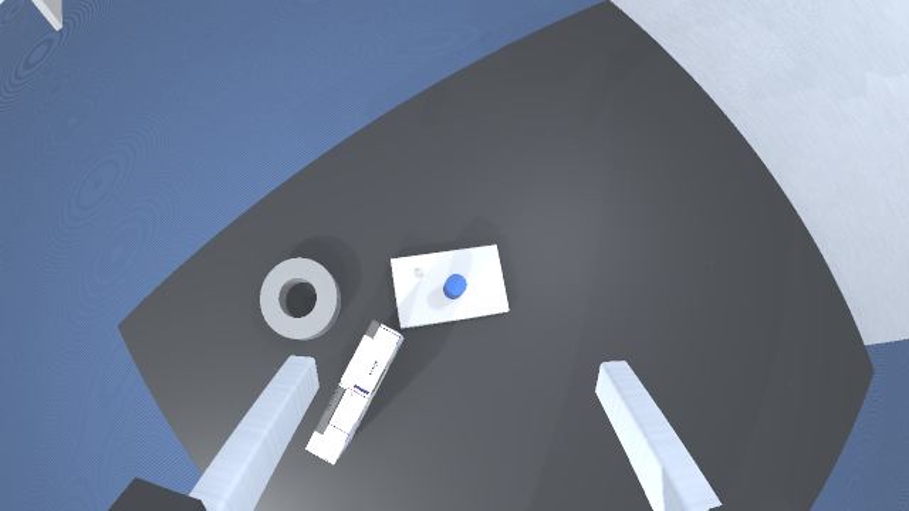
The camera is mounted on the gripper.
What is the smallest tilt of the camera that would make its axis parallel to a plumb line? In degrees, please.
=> 15
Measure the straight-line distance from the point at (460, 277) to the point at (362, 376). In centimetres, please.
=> 10.6
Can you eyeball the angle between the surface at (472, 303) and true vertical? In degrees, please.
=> 90
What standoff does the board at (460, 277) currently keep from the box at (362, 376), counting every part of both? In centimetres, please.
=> 0.6
